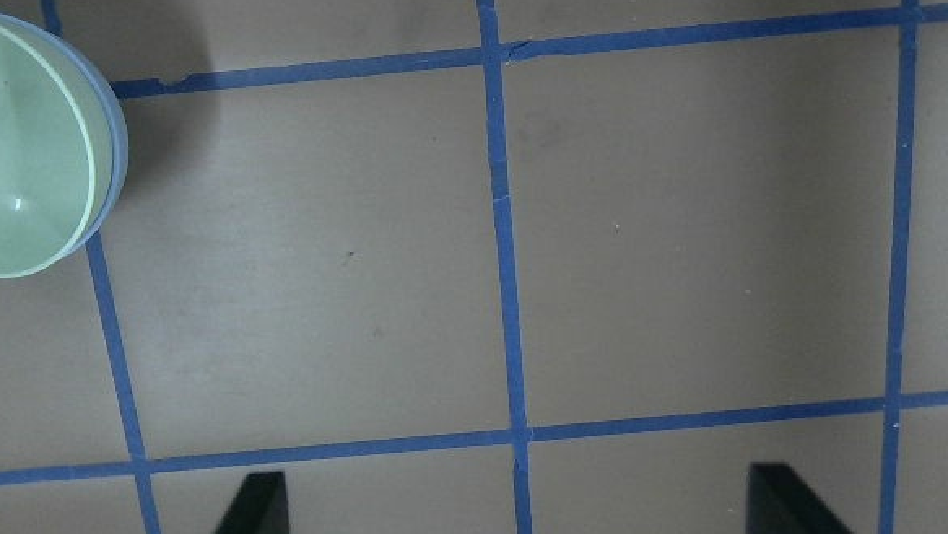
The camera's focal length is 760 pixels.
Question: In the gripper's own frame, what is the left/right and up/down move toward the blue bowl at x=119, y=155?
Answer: 7.5 inches to the left and 2.4 inches up.

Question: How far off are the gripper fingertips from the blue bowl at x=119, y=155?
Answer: Around 12.4 inches.

